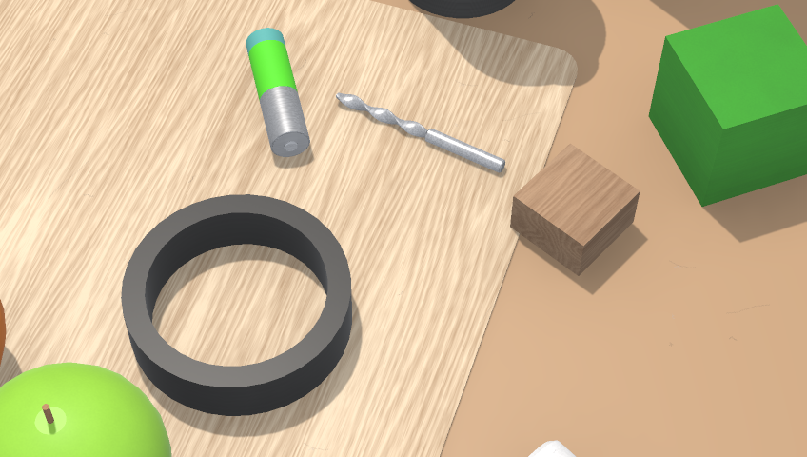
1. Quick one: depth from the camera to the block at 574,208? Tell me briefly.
67.8 cm.
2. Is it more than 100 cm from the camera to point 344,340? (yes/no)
No
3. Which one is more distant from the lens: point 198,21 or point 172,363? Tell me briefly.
Point 198,21, by depth.
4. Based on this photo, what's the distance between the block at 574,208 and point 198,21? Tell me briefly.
Just about 21.8 cm.
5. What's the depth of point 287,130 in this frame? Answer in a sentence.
It's roughly 70.8 cm from the lens.
